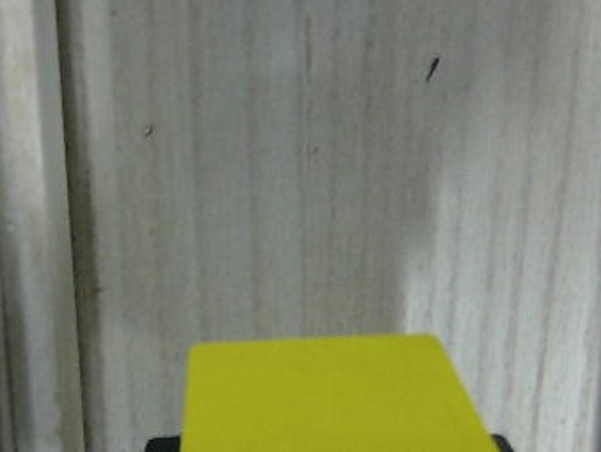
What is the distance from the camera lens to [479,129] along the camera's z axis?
0.201 metres

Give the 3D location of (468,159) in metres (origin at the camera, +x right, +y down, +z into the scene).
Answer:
(0.041, -0.016, 0.203)

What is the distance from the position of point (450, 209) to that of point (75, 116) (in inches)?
3.66

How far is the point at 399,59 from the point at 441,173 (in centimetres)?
3.0

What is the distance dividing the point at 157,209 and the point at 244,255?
2.4 cm

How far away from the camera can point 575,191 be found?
211 millimetres

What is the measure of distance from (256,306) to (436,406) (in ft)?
0.229

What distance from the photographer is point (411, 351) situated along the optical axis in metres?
0.160

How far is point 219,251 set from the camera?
0.649 ft

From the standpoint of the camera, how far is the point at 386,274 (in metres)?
0.208

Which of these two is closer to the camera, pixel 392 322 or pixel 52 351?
pixel 52 351

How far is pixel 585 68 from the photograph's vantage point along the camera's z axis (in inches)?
7.96

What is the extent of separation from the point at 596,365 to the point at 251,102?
0.119 m

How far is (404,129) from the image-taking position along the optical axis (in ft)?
0.650

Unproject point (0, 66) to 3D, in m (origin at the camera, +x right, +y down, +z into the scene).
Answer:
(-0.052, -0.028, 0.141)

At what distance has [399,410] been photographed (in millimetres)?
143

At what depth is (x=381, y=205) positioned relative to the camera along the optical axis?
202mm

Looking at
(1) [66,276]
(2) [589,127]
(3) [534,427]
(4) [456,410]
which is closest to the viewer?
(4) [456,410]

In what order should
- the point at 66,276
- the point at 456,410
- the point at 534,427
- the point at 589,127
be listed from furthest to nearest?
the point at 534,427 > the point at 589,127 > the point at 66,276 > the point at 456,410

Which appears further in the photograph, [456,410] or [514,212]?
[514,212]

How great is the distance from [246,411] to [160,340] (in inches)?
2.56

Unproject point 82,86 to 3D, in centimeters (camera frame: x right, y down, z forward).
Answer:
(-4.8, -3.1, 18.0)
